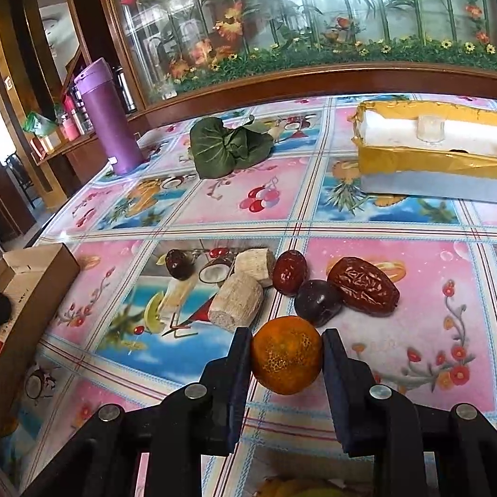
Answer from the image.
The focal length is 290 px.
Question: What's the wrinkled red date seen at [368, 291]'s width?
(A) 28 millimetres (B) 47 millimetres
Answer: (A) 28 millimetres

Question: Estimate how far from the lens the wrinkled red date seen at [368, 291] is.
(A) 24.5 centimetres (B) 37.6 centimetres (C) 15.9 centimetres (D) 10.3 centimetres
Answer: (C) 15.9 centimetres

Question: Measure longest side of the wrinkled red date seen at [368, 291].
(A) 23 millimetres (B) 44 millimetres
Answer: (B) 44 millimetres

